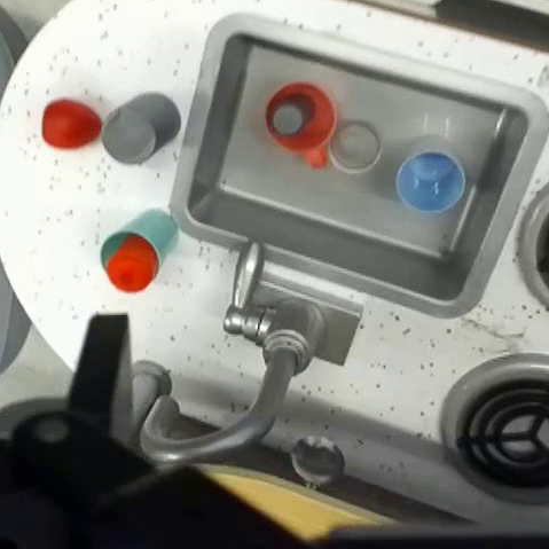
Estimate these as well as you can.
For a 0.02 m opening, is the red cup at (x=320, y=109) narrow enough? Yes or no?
No.
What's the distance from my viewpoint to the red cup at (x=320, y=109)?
63.8 cm.
